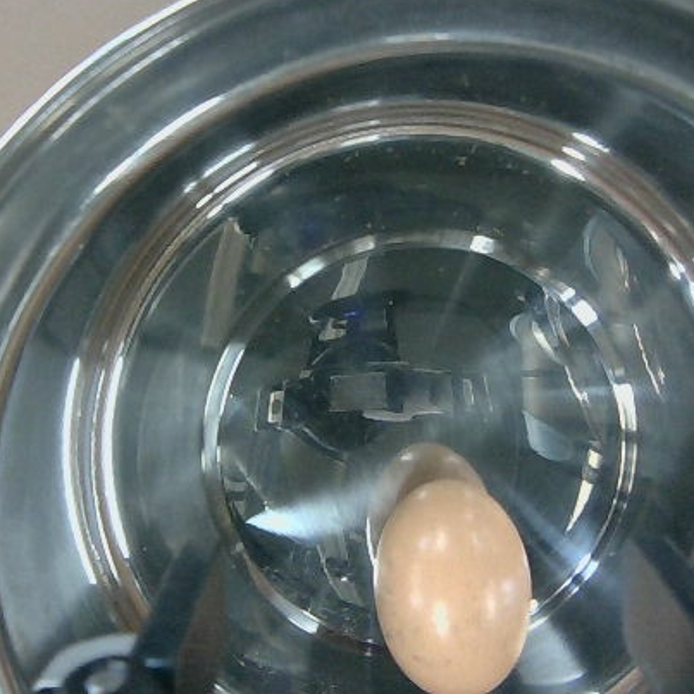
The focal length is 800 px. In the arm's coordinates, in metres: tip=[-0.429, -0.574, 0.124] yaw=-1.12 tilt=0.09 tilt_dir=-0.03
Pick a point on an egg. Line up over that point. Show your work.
Egg: at (452, 574)
Going straight down, the gripper lands at: (386, 456)
Offset right in the image ~ 0.015 m
Offset up in the image ~ -0.020 m
Image right, in the arm's axes = (cos(yaw), sin(yaw)) = (cos(-1.12), sin(-1.12)) = (0.436, -0.900)
Image up, in the arm's axes = (-sin(yaw), cos(yaw)) = (0.900, 0.436)
Move = offset right * image right + offset up * image up = 0.015 * (0.436, -0.900) + (-0.020) * (0.900, 0.436) = (-0.011, -0.022) m
Goal = tip + move = (-0.429, -0.574) + (-0.011, -0.022) = (-0.440, -0.596) m
Distance to move = sqrt((-0.011)**2 + (-0.022)**2) = 0.025 m
Lined up to begin with (within 0.02 m)? 0.025 >= 0.02, so no
